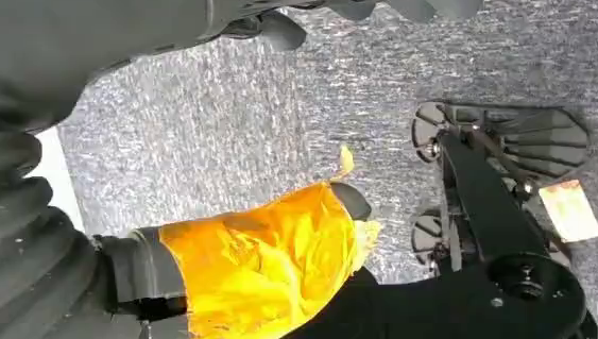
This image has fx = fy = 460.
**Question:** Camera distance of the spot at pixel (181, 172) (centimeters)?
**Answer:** It's 102.1 cm away.

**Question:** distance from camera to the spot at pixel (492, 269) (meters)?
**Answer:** I'd estimate 0.267 m.

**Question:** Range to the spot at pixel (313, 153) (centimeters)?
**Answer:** Maybe 78.9 cm.

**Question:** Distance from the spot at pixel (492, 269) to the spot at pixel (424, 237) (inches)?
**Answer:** Estimated: 17.9 in.

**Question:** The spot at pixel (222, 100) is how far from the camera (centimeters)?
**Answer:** Approximately 86.9 cm.

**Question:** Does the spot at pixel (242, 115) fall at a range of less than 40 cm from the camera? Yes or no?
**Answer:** no

